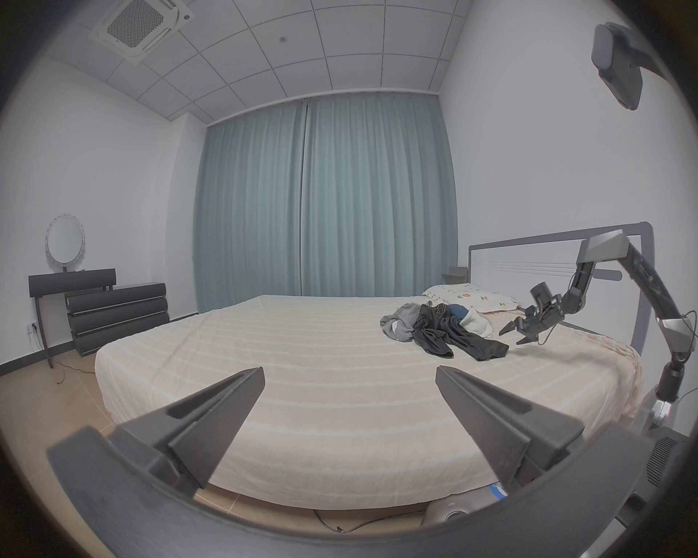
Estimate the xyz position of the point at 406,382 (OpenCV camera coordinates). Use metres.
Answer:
(0.147, 0.263, 0.428)

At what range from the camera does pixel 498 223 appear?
3.724 ft

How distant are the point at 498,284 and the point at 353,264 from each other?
1.32 meters

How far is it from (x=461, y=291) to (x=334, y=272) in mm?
1216

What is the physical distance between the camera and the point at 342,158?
73.13 inches

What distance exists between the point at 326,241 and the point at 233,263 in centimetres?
117.7

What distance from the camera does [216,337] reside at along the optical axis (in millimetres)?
669

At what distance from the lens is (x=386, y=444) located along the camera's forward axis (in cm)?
25.5

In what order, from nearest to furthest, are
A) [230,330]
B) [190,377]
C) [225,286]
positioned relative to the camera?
[190,377] → [230,330] → [225,286]

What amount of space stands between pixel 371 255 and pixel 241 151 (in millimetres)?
2156

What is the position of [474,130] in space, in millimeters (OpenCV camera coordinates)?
(1121, -1322, 1204)

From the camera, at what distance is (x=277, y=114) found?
1.88 metres

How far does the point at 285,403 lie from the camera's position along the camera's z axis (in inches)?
13.83

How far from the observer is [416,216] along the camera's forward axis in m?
1.86

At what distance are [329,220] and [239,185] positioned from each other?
1.27 metres

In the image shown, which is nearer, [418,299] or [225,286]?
[418,299]

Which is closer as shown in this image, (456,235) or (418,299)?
(418,299)

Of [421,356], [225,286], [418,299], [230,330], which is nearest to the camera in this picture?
[421,356]

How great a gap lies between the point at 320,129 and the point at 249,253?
168.2cm

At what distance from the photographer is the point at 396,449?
0.801ft

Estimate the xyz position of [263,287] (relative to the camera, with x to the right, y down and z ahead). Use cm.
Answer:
(-96.8, 9.5, 203.5)

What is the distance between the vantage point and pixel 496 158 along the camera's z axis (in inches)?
40.70

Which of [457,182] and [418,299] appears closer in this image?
[418,299]
